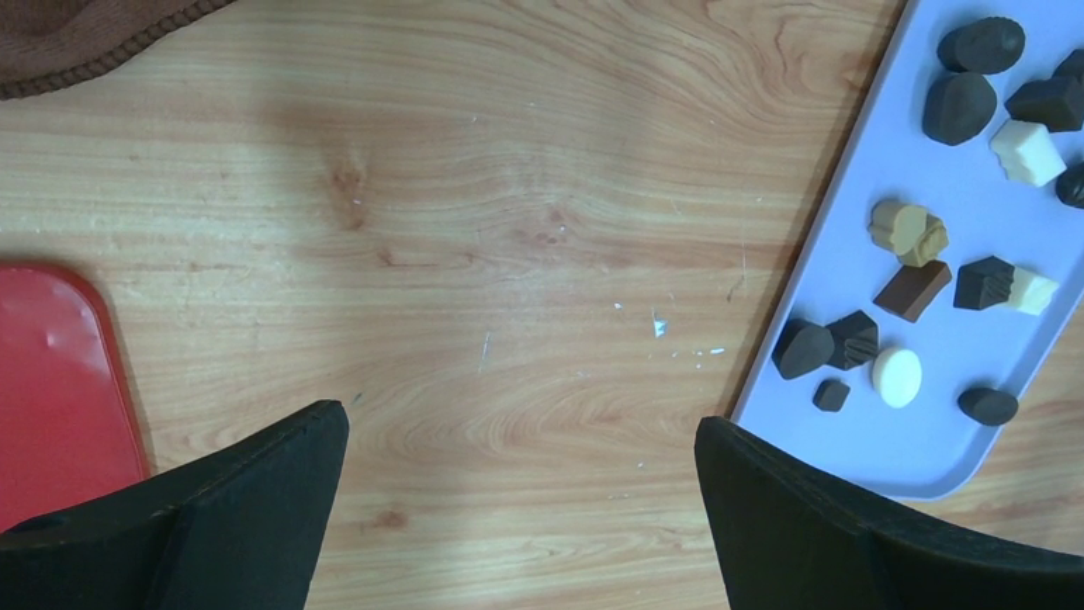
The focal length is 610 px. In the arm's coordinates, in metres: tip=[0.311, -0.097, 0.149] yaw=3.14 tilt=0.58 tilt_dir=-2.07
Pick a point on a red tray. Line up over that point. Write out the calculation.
Red tray: at (27, 446)
Where the gripper would land: (430, 276)
Gap right in the image ≈ -0.173 m
Gap up in the image ≈ -0.063 m
Image right, in the arm's axes = (cos(yaw), sin(yaw)) = (cos(3.14), sin(3.14)) = (-1.000, 0.002)
Image up, in the arm's axes = (-sin(yaw), cos(yaw)) = (-0.002, -1.000)
Move = gap right × image right + gap up × image up = -0.173 × (-1.000, 0.002) + (-0.063) × (-0.002, -1.000) = (0.173, 0.063) m
New position = tip + move = (0.311, -0.097) + (0.173, 0.063) = (0.484, -0.034) m
Length of the move = √(0.173² + 0.063²) = 0.184 m
Lined up to begin with (within 0.02 m)? 0.184 ≥ 0.02, so no
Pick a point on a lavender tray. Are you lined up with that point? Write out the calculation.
Lavender tray: at (910, 450)
Where the gripper would land: (430, 276)
Gap right in the image ≈ 0.323 m
Gap up in the image ≈ -0.144 m
Image right, in the arm's axes = (cos(yaw), sin(yaw)) = (cos(3.14), sin(3.14)) = (-1.000, 0.002)
Image up, in the arm's axes = (-sin(yaw), cos(yaw)) = (-0.002, -1.000)
Move = gap right × image right + gap up × image up = 0.323 × (-1.000, 0.002) + (-0.144) × (-0.002, -1.000) = (-0.323, 0.145) m
New position = tip + move = (0.311, -0.097) + (-0.323, 0.145) = (-0.012, 0.048) m
Length of the move = √((-0.323)² + 0.145²) = 0.354 m
Lined up (within 0.02 m)? 0.354 ≥ 0.02, so no
